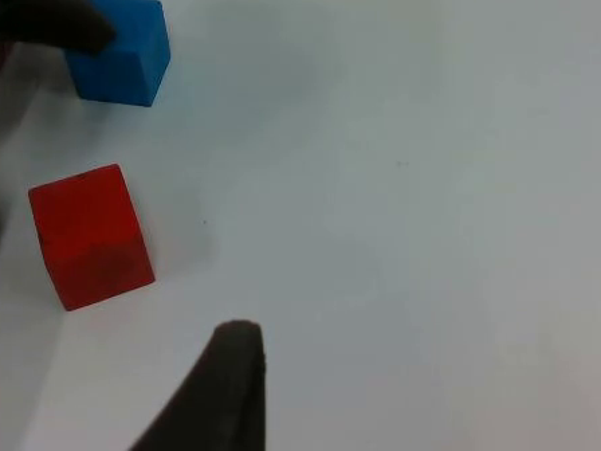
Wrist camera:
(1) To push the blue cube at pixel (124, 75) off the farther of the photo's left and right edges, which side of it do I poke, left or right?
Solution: left
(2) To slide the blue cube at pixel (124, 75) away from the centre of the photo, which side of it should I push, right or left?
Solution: right
